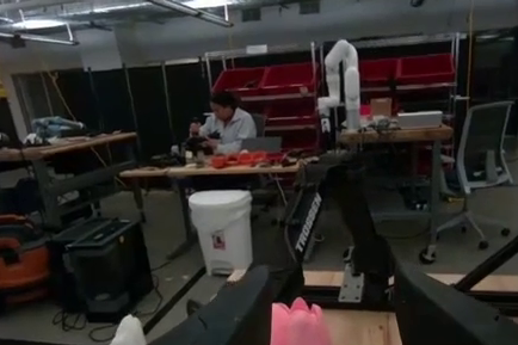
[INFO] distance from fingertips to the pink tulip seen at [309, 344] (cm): 16.2
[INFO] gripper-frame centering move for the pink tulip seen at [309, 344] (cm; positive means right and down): [-0.8, 11.2]
